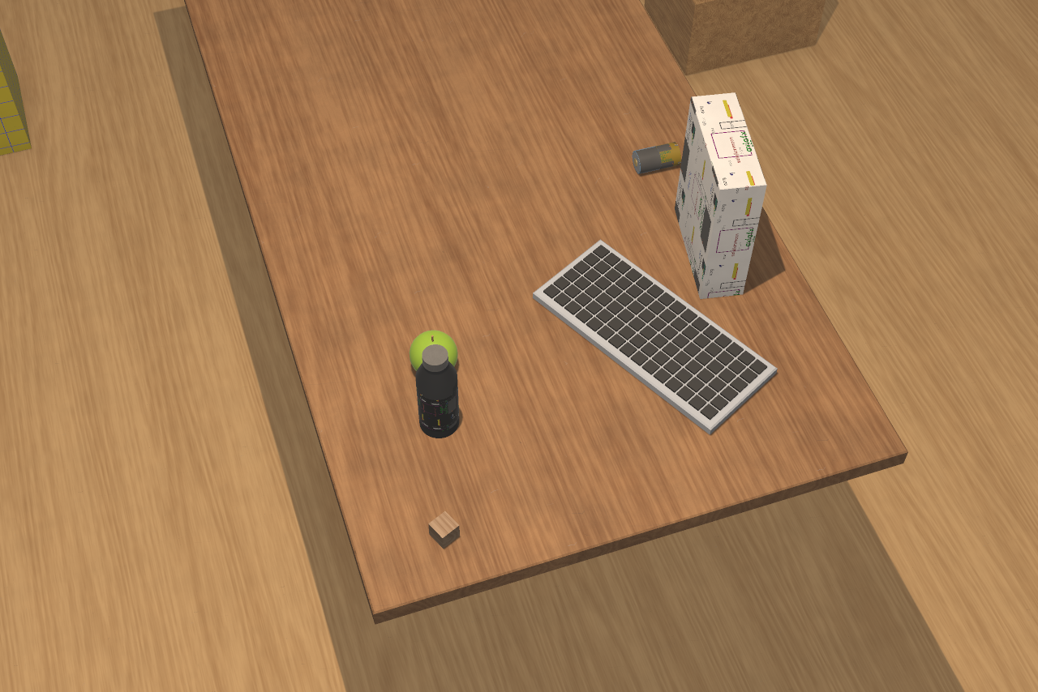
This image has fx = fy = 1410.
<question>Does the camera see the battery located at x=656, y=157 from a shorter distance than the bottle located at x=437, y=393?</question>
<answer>no</answer>
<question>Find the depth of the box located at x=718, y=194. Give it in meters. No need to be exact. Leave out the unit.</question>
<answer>1.7</answer>
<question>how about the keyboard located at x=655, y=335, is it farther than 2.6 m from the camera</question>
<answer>no</answer>
